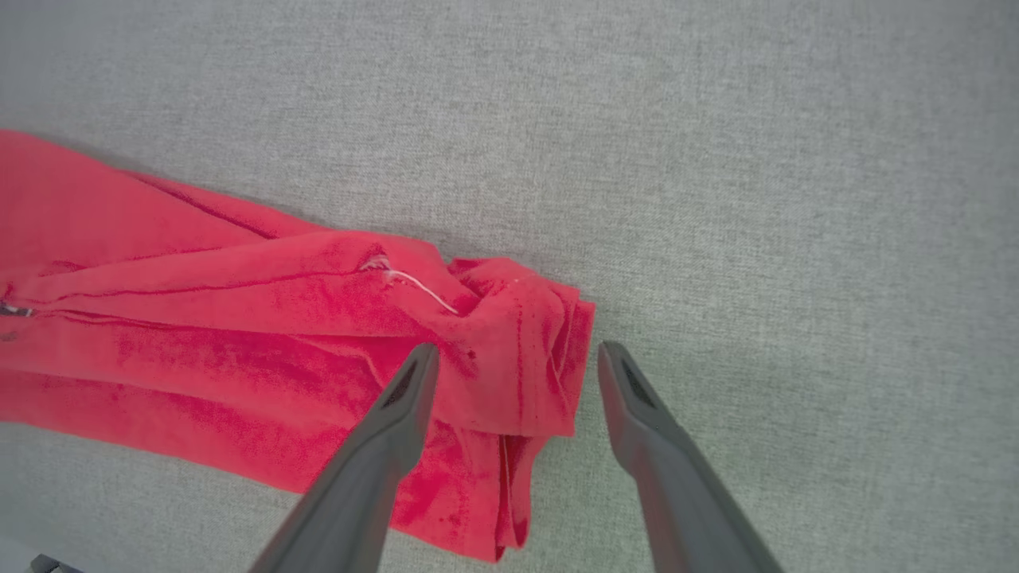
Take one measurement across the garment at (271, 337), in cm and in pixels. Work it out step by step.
Physical span: about 10.5 cm
Edge pixels: (237, 474), (302, 220)
Apparent span = sqrt((302 - 237)^2 + (474 - 220)^2) = 262 px
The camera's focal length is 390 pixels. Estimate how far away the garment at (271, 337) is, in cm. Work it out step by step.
Depth = focal length * physical span / apparent span = 390 * 10.5 / 262 = 15.6 cm
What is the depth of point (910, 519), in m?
0.124
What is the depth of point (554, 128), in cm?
15.6
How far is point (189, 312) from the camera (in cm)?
14.8
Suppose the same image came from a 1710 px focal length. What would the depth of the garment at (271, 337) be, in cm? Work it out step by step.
Depth = focal length * physical span / apparent span = 1710 * 10.5 / 262 = 68.5 cm
